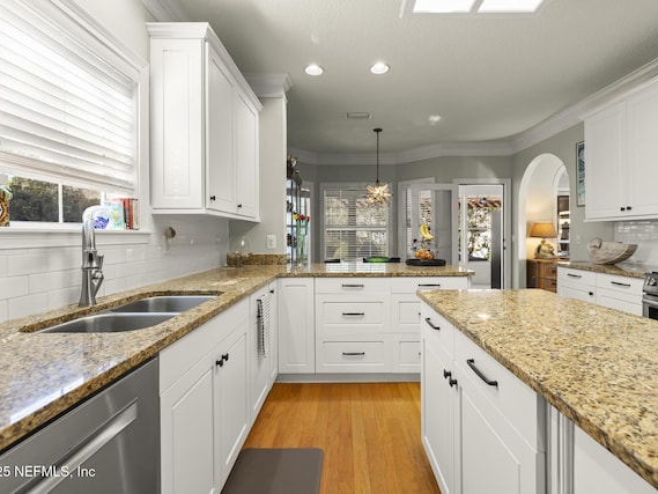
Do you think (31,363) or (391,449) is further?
(391,449)

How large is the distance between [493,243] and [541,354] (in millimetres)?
5907

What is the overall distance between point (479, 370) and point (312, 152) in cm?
588

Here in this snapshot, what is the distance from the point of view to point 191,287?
206 cm

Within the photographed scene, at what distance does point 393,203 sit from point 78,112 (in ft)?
18.0

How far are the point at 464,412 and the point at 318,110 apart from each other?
3.84 metres

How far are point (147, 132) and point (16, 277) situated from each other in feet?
3.68

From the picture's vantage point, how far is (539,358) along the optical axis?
0.81 m

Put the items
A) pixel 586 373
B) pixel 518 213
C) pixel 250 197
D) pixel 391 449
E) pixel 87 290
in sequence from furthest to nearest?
pixel 518 213
pixel 250 197
pixel 391 449
pixel 87 290
pixel 586 373

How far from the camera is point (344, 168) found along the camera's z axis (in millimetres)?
6718

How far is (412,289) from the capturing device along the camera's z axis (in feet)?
9.70

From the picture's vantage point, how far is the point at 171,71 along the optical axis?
2.19m

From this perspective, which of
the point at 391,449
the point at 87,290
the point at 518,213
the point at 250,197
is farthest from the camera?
the point at 518,213

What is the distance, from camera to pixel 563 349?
34.0 inches

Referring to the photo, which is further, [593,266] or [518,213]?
[518,213]

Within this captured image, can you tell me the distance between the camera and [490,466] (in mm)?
996

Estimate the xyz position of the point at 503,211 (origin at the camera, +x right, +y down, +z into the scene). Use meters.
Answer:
(2.85, -0.59, 6.00)

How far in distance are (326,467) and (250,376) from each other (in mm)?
625

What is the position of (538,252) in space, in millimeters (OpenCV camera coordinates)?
(3289, 90, 5754)

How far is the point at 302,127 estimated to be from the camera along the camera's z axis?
5049 mm

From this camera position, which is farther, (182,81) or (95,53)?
(182,81)

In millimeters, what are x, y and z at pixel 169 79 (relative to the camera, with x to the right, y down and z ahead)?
(-927, -977, 2187)

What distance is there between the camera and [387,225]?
6.72 meters
